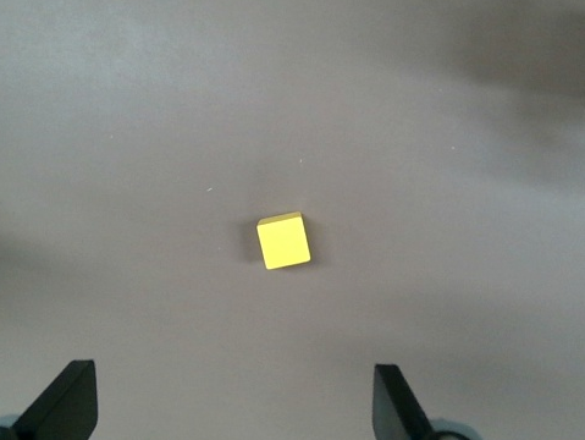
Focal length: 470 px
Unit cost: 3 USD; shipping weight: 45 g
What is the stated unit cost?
The stated unit cost is 3 USD.
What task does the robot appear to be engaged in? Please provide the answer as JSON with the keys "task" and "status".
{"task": "possibly approaching a yellow block to pick it up", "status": "block not grasped"}
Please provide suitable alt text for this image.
A yellow block lies on a grey surface in front of an open gripper.
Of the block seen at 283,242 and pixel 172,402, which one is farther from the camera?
pixel 172,402
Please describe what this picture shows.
The picture shows a yellow block resting on a plain grey surface, with two dark gripper fingers visible at the bottom edge.
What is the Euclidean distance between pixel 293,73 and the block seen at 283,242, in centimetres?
19.1cm
